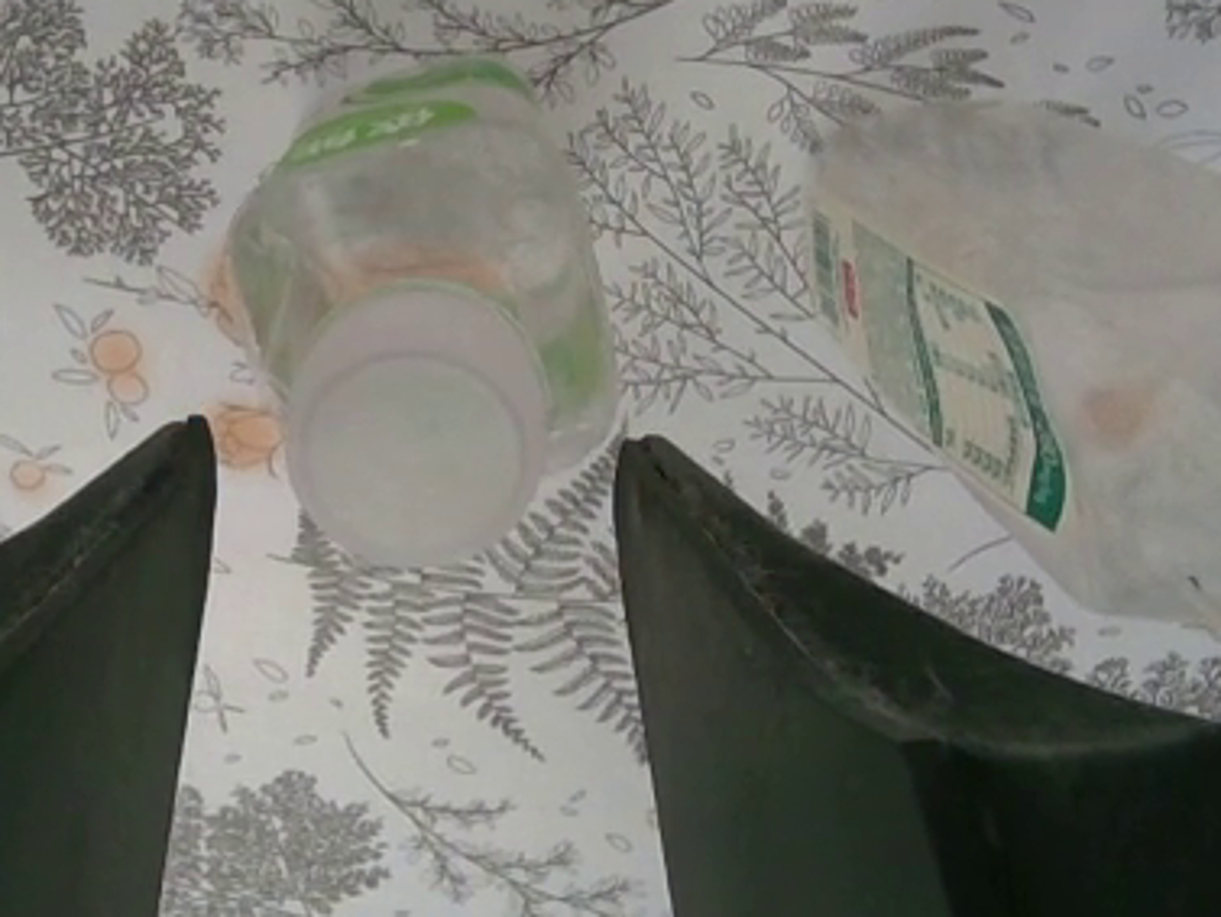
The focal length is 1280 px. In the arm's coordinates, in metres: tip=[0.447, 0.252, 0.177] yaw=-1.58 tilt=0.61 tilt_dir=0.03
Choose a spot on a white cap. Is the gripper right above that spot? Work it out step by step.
White cap: at (416, 452)
Where the gripper would land: (414, 431)
Gap right in the image: about 0.000 m
Gap up in the image: about -0.002 m
Image right, in the arm's axes = (cos(yaw), sin(yaw)) = (cos(-1.58), sin(-1.58)) = (-0.009, -1.000)
Image up, in the arm's axes = (-sin(yaw), cos(yaw)) = (1.000, -0.009)
Move = gap right * image right + gap up * image up = 0.000 * (-0.009, -1.000) + (-0.002) * (1.000, -0.009) = (-0.002, 0.000) m
New position = tip + move = (0.447, 0.252) + (-0.002, 0.000) = (0.445, 0.252) m
Length of the move = sqrt((-0.002)^2 + 0.000^2) = 0.002 m
Lined up (within 0.02 m)? 0.002 < 0.02, so yes
